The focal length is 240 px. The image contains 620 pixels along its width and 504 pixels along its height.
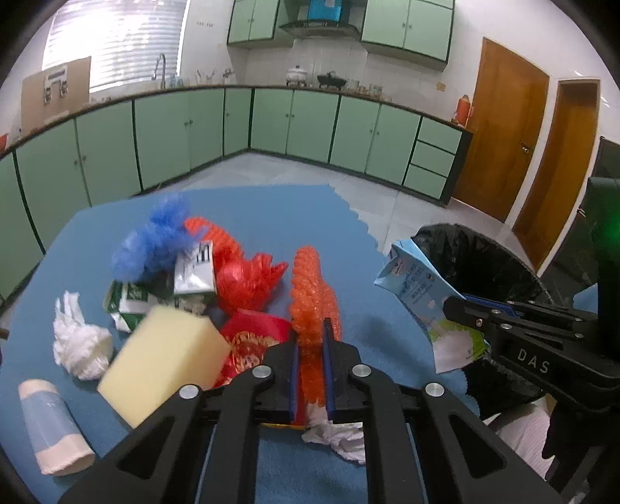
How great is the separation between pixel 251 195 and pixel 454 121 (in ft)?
6.764

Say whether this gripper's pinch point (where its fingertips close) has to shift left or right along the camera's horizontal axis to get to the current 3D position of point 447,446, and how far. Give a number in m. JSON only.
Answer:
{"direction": "right", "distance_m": 0.035}

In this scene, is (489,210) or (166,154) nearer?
(166,154)

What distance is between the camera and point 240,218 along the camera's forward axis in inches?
13.46

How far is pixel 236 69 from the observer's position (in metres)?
2.000

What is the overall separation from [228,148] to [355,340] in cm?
227.5

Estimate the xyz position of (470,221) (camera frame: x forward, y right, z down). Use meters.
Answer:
(1.783, 1.457, -0.391)

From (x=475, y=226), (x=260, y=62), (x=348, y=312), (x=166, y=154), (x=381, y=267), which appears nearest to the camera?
(x=348, y=312)

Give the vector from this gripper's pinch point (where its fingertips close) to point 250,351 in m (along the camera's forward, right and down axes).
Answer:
(0.028, -0.043, 0.028)

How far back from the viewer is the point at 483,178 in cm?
191.1

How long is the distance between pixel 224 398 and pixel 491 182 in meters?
2.835

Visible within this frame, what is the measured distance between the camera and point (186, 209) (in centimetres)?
17.9

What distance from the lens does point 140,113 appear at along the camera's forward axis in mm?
997

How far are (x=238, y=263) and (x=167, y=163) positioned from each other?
1761 millimetres

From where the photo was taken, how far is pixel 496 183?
186.5 cm

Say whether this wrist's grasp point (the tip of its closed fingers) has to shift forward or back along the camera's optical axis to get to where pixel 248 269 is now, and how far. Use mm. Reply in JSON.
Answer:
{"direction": "forward", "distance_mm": 61}

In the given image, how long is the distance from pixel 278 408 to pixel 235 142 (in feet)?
8.001

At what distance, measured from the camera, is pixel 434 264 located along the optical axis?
0.369m

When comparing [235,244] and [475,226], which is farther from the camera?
[475,226]

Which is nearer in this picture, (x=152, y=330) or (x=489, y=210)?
(x=152, y=330)

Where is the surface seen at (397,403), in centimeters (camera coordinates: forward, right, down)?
(5.8, 2.6, 4.1)

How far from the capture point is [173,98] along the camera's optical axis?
1.164 meters

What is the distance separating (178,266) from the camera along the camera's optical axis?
178mm

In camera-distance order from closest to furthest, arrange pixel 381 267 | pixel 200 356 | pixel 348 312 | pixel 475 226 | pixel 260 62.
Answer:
pixel 200 356
pixel 348 312
pixel 381 267
pixel 475 226
pixel 260 62

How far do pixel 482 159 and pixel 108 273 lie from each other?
2810 millimetres

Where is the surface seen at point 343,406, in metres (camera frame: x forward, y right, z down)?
(0.063, 0.010, 0.044)

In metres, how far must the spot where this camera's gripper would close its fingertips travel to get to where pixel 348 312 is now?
0.112
